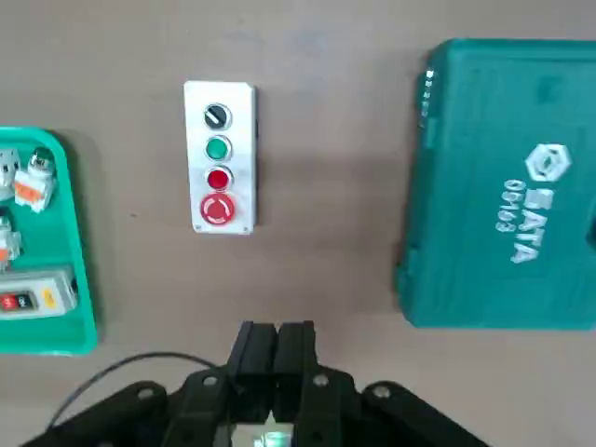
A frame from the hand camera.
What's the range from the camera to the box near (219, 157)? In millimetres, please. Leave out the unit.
394
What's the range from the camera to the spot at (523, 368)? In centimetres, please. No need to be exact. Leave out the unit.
58
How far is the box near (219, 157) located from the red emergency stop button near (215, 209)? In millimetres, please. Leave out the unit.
58
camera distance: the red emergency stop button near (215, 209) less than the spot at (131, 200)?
yes
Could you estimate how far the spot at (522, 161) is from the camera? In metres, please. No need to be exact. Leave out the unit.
0.40
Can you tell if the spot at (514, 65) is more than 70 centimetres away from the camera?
no
